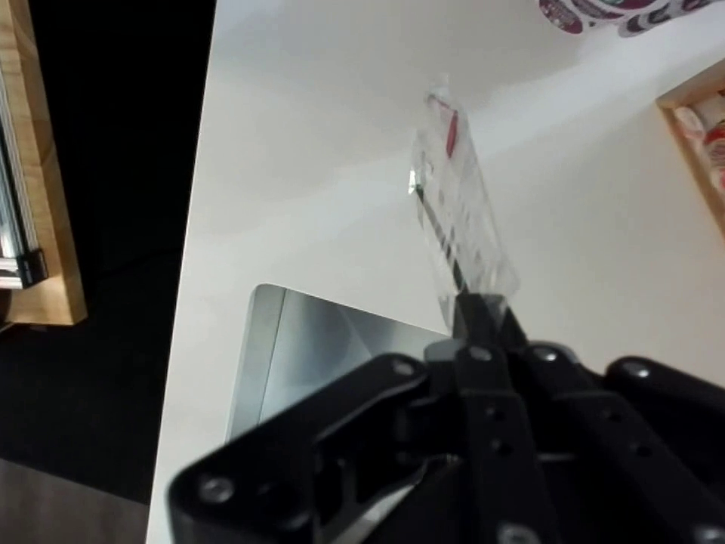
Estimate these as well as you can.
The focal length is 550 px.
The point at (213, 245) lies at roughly 598 mm from the camera.
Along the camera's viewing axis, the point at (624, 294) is 542 mm out.
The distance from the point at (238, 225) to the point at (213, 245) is 37 mm.
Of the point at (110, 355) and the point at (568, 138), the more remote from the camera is the point at (110, 355).
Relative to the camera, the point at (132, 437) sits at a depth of 1757 mm.
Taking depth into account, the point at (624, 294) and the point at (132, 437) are 1638 mm apart.
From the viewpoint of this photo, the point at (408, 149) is 532 mm away.
